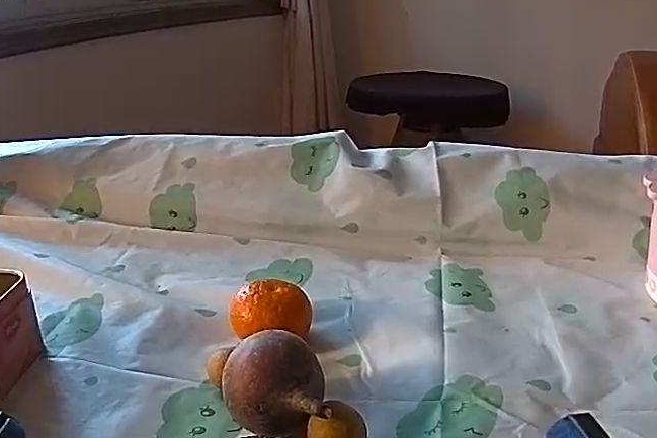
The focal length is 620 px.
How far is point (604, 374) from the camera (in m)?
0.305
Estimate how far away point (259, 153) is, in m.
0.529
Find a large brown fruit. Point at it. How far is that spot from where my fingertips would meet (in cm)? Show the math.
Where the fingertips would meet: at (289, 407), depth ≈ 12.9 cm
Large brown fruit: at (268, 377), depth ≈ 26.1 cm
Forward = object depth - fingertip depth = 26.1 - 12.9 = 13.2 cm
Right of the fingertips ≈ -0.8 cm
Down from the fingertips ≈ 2.4 cm
Total distance = sqrt(forward^2 + right^2 + down^2) = sqrt(13.2^2 + (-0.8)^2 + 2.4^2) = 13.4 cm
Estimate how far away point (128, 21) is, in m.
1.740
